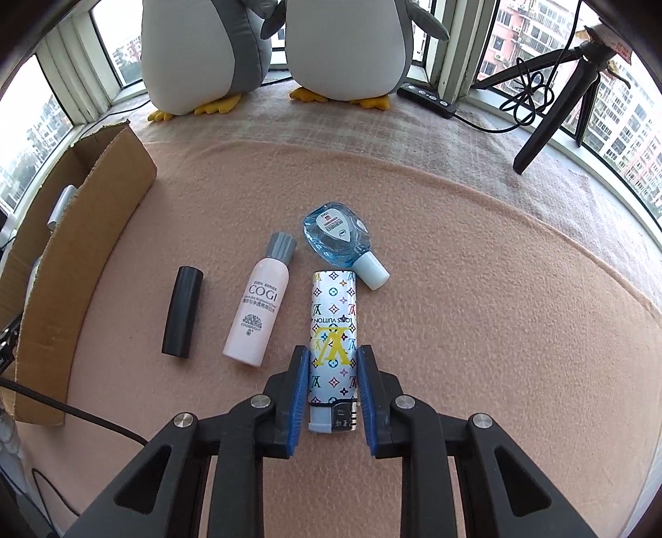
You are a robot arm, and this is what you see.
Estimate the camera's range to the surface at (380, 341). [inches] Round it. 5
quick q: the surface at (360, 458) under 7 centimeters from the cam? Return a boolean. false
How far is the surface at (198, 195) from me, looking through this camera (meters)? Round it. 0.17
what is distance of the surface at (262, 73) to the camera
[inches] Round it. 8
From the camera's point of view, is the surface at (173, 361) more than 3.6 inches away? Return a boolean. true
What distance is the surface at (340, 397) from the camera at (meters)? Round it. 0.11
